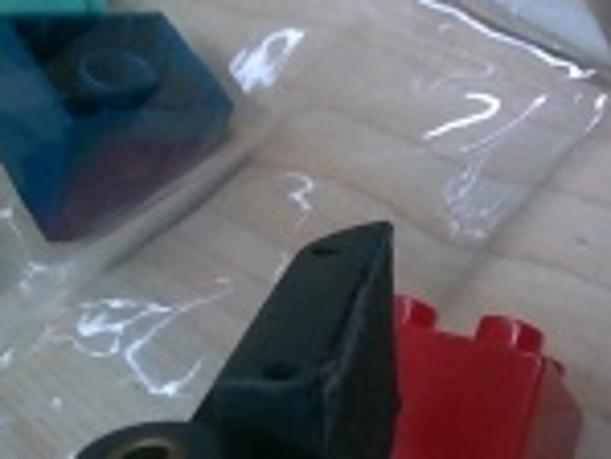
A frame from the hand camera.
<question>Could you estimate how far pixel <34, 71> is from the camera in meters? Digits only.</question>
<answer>0.167</answer>
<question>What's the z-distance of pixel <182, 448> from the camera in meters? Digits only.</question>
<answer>0.071</answer>
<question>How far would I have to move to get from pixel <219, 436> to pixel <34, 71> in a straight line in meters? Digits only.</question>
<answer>0.111</answer>
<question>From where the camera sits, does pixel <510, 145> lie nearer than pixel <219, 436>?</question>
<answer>no</answer>
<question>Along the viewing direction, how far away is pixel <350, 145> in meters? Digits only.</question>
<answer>0.172</answer>
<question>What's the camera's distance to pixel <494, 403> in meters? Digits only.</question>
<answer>0.111</answer>
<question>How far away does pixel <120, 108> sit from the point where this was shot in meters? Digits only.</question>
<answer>0.166</answer>
